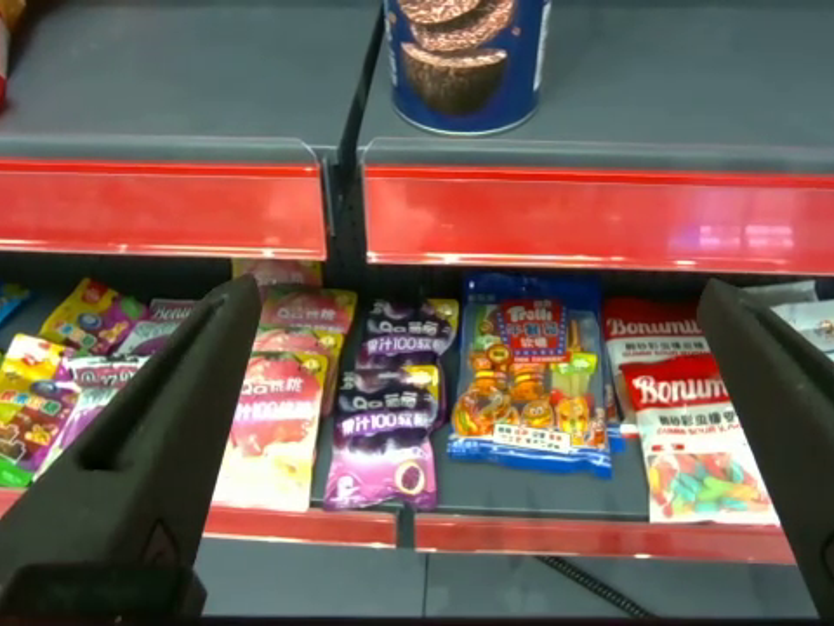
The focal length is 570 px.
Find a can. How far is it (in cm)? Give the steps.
Pixel: (466, 44)
Edge pixels: (391, 67), (541, 67)
Apparent span = 541 - 391 = 150 px
Actual span ≈ 5.9 cm
Depth = focal length · actual span / apparent span = 570 · 5.9 / 150 = 22.4 cm
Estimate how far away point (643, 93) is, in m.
0.250
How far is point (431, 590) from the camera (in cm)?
87.3
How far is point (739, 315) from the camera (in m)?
0.112
